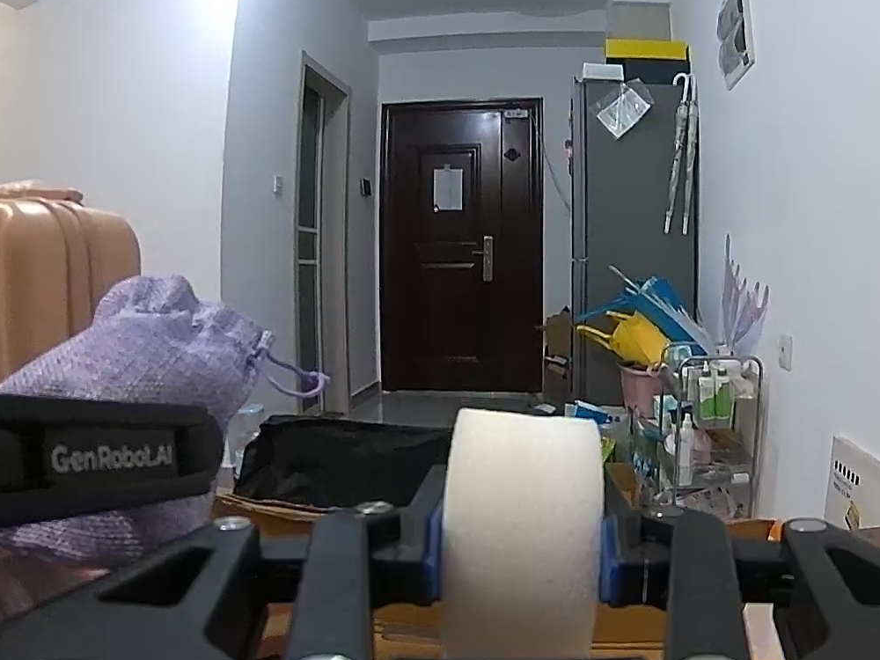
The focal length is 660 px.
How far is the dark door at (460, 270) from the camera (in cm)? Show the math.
Actual span ≈ 210.8 cm
Edge pixels: (460, 101), (460, 391)
Span in pixels = 391 − 101 = 290 px
Depth = focal length × actual span ÷ span in pixels = 660 × 210.8 ÷ 290 = 479.8 cm
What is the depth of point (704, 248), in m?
2.69
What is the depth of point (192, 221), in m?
2.46
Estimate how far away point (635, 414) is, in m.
2.53
